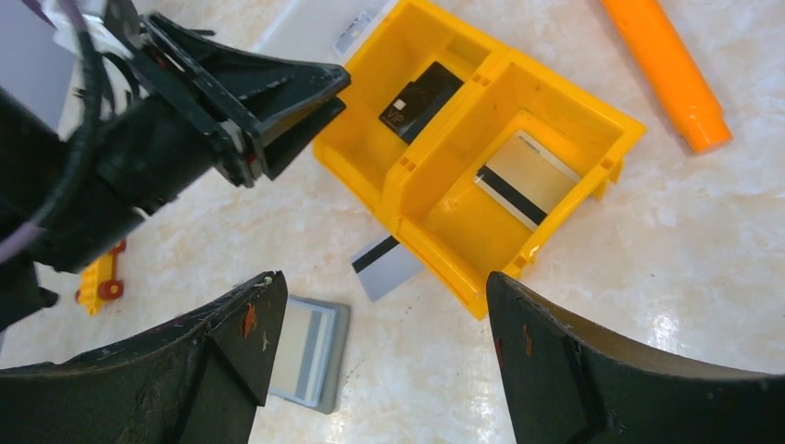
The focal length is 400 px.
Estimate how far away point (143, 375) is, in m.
0.066
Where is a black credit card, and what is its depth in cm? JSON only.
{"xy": [421, 98], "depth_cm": 41.9}
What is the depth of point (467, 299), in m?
0.327
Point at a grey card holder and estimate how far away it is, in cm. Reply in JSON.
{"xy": [313, 353], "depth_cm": 39.5}
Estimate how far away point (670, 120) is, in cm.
32.9
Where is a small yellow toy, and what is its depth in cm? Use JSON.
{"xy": [100, 277], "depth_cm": 53.2}
